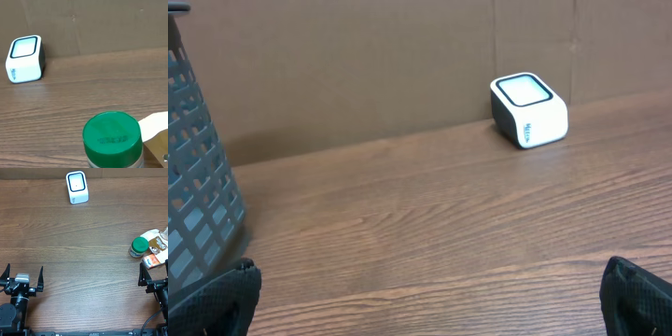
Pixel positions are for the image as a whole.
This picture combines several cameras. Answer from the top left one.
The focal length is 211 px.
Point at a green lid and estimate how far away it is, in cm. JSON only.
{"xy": [113, 144], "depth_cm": 21.6}
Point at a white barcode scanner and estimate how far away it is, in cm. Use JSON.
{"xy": [25, 58], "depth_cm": 54.3}
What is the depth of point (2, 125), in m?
0.414
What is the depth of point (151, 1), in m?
0.545
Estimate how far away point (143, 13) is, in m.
0.565
